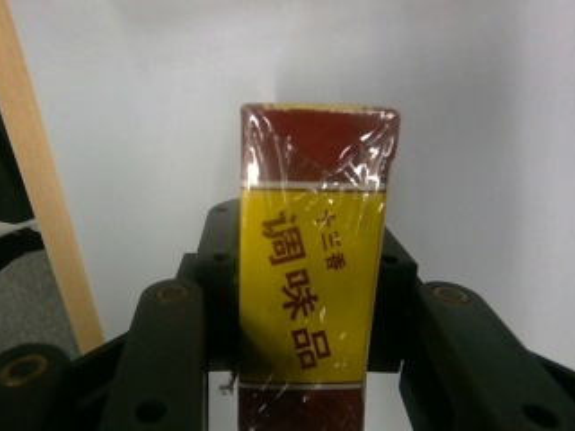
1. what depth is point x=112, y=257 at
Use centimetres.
23.2
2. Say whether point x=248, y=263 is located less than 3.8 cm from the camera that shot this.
no
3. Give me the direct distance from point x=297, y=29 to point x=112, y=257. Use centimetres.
16.9
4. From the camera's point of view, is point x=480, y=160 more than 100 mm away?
yes
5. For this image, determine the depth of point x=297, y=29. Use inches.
8.0
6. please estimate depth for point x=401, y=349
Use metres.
0.084
